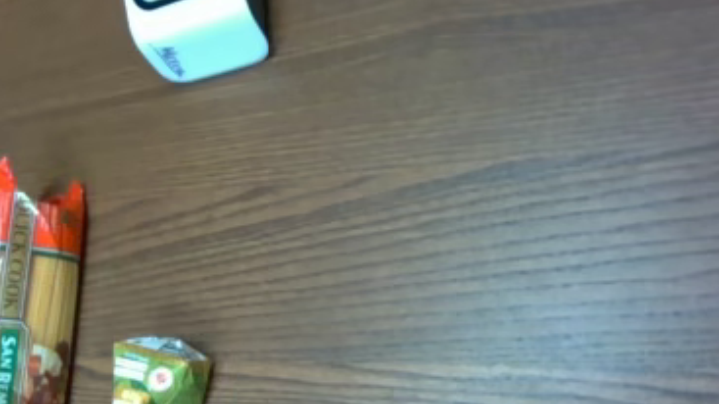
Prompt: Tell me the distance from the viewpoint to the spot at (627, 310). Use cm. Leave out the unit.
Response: 35.4

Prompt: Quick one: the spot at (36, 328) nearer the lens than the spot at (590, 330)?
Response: No

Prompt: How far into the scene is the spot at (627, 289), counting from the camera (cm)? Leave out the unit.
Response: 35.8

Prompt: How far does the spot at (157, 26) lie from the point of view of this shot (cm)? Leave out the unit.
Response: 43.2

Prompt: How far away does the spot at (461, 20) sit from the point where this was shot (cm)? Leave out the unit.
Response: 43.6

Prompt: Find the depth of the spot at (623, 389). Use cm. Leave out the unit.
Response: 34.3

